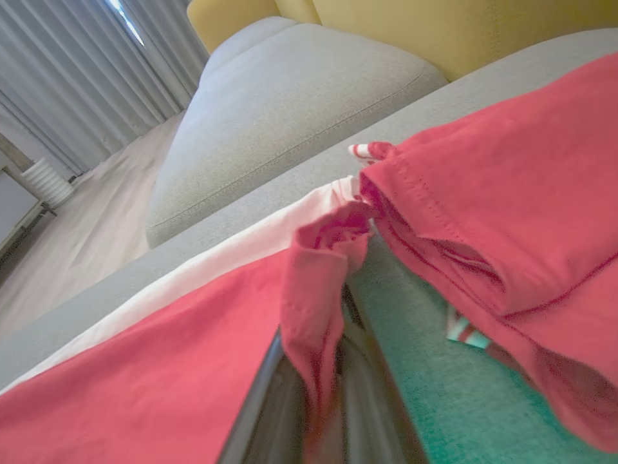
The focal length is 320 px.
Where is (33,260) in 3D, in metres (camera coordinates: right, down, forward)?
(-1.740, 0.181, 2.013)

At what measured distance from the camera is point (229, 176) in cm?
49.9

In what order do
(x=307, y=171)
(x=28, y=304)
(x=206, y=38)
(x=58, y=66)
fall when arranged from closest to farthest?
(x=307, y=171), (x=28, y=304), (x=206, y=38), (x=58, y=66)

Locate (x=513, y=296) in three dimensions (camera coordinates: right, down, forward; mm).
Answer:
(65, 20, 97)

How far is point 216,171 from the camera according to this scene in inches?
20.23

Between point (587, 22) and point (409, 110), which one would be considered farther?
point (587, 22)

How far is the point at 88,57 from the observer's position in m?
3.01

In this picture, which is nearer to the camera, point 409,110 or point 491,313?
point 491,313

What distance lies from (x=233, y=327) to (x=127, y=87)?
3.77 meters

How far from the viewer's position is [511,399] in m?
0.10

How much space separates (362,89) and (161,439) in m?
0.48

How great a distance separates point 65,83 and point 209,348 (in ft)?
12.95

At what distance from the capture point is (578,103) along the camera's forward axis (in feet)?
0.44

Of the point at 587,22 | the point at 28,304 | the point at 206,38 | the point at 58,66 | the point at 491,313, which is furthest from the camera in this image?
the point at 58,66

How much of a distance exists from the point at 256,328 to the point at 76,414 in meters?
0.10

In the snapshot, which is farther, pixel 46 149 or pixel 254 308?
pixel 46 149

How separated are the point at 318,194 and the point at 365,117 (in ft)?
1.06

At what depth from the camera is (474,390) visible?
109 mm

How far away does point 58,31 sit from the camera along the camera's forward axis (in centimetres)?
286.5

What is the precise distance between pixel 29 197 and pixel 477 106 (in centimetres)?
317.4

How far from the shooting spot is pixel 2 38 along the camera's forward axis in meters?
2.81

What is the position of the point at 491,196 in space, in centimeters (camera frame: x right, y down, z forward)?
(7.2, -1.4, 12.4)

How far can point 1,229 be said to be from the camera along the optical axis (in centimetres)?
213.1
